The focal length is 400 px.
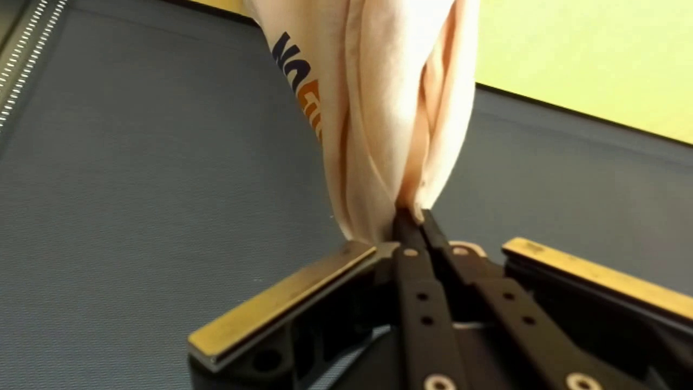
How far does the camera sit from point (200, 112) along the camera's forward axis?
16.58 inches

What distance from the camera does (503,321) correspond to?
0.09 meters

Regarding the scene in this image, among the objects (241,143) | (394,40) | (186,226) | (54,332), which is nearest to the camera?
(394,40)

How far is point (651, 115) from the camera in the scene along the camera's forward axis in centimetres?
67.3

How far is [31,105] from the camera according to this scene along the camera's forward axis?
0.36 meters

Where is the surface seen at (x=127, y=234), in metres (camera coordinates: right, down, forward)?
(-0.190, 0.033, 0.344)

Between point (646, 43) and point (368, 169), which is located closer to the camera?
point (368, 169)

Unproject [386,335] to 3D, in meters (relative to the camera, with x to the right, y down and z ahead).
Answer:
(0.009, 0.033, 0.095)

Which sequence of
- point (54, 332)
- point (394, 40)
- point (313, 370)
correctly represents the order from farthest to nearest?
point (54, 332), point (394, 40), point (313, 370)

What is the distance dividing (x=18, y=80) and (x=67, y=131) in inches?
2.66

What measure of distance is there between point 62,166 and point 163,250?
4.58 inches

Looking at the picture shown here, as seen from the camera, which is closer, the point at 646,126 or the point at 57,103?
the point at 57,103

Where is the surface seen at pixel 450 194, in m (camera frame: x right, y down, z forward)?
(0.130, -0.002, 0.505)

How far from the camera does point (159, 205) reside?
1.194 ft

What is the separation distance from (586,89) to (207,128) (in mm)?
552

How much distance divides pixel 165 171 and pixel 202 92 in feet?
0.34

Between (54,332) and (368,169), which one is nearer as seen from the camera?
(368,169)

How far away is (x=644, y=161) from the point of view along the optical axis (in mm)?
710

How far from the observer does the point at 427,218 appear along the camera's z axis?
0.16 metres

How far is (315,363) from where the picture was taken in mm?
104

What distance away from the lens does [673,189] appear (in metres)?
0.71

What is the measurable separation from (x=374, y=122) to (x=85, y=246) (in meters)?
0.29

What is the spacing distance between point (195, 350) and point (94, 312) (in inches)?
11.30
